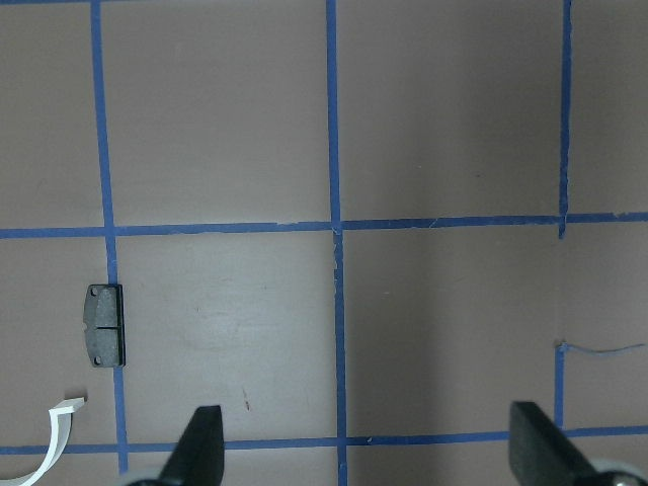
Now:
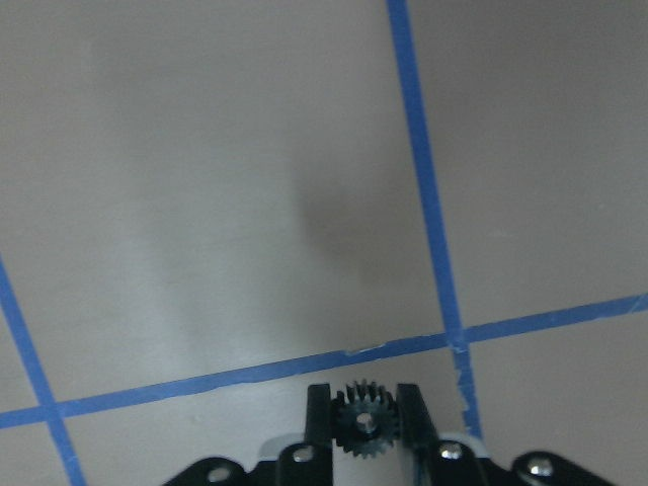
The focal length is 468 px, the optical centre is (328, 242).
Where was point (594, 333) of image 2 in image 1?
[411, 236]
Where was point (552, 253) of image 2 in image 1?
[391, 187]
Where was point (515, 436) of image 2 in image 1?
[362, 289]
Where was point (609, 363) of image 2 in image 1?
[417, 255]
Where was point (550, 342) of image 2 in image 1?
[386, 237]
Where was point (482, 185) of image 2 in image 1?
[359, 145]
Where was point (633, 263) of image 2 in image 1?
[434, 200]
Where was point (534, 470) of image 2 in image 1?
on the gripper
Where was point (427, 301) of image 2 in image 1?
[323, 202]
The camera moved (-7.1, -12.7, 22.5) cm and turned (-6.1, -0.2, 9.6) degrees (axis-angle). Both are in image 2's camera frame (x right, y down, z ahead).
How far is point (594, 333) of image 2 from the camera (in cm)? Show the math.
Same point in image 1: (411, 236)
Lens distortion: small
Corrected for the turn = (411, 236) rotated by (6.1, 0.2, -9.6) degrees = (407, 172)
Disparity in x = 407 - 594 = -187 px
Pixels from centre = 407 - 328 = 79 px
Depth = (focal length * move right - pixels from centre * move ahead) / disparity = (468 * (-7.1) - 79 * 22.5) / (-187) = (-3322.8 - 1777.5) / (-187) = -5100.3 / (-187) = 27.3 cm
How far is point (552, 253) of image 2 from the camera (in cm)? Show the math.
Same point in image 1: (391, 187)
Lens distortion: small
Corrected for the turn = (391, 187) rotated by (6.1, 0.2, -9.6) degrees = (379, 126)
Disparity in x = 379 - 552 = -173 px
Pixels from centre = 379 - 328 = 51 px
Depth = (focal length * move right - pixels from centre * move ahead) / disparity = (468 * (-7.1) - 51 * 22.5) / (-173) = (-3322.8 - 1147.5) / (-173) = -4470.3 / (-173) = 25.8 cm
